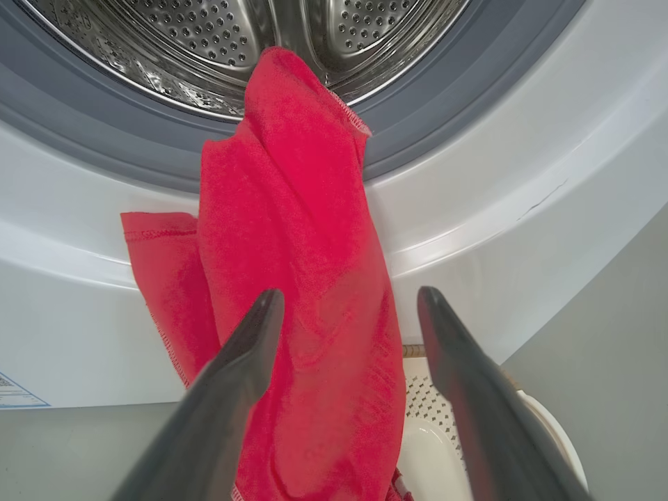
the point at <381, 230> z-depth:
23 centimetres.
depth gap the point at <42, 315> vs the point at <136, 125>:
5 centimetres.
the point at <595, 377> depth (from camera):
46 centimetres.
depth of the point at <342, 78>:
48 centimetres.
